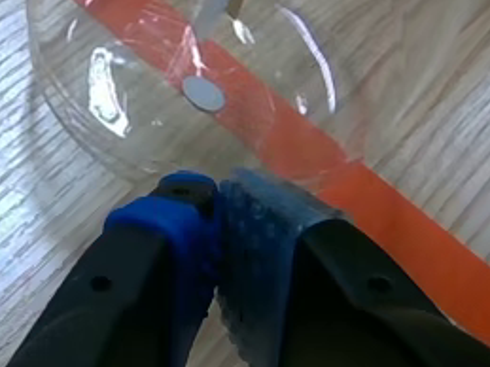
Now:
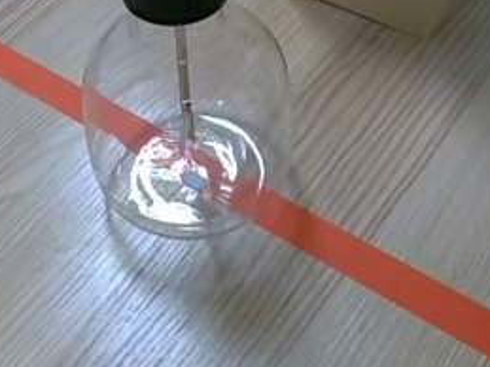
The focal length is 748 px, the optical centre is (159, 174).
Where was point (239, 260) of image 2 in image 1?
hidden
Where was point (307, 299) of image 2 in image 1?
hidden
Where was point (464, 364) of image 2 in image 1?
out of view
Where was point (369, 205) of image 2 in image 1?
out of view
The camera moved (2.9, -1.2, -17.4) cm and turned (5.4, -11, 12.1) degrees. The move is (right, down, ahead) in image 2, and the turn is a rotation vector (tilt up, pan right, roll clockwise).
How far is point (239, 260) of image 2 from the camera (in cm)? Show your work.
Match in image 1: hidden, so can't triangulate
Depth by eye ≈ 34.1 cm
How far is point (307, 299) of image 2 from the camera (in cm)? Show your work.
Match in image 1: hidden, so can't triangulate
Depth by eye ≈ 32.5 cm
